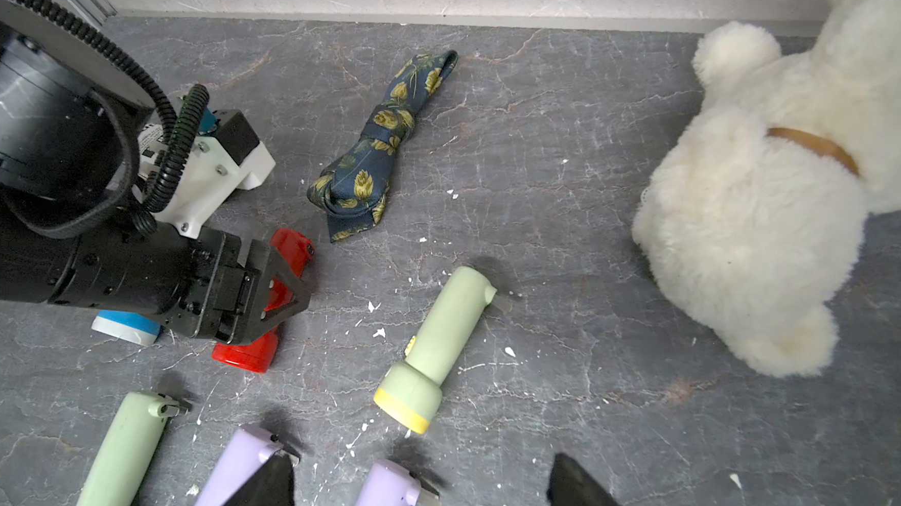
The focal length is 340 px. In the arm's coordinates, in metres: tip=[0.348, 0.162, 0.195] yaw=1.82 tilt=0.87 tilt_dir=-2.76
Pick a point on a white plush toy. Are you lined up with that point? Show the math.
White plush toy: pixel (748, 222)
Where the gripper would land if lowered straight down: (465, 443)
Gap right in the image ~ 0.162 m
Gap up in the image ~ 0.104 m
Image right, in the arm's axes = (cos(yaw), sin(yaw)) = (cos(1.82), sin(1.82)) = (-0.247, 0.969)
Image up, in the arm's axes = (-sin(yaw), cos(yaw)) = (-0.969, -0.247)
Move = gap right * image right + gap up * image up = 0.162 * (-0.247, 0.969) + 0.104 * (-0.969, -0.247) = (-0.141, 0.131) m
Target = tip + move = (0.348, 0.162) + (-0.141, 0.131) = (0.207, 0.293) m
Length of the move = sqrt((-0.141)**2 + 0.131**2) = 0.192 m
Lined up (within 0.02 m)? 0.192 >= 0.02, so no
